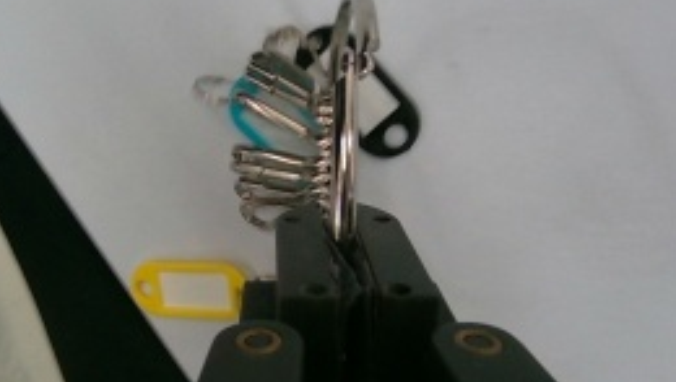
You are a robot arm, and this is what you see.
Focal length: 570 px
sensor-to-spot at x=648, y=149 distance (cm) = 17.3
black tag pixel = x=388, y=123
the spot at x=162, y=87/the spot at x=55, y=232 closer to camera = spot at x=162, y=87
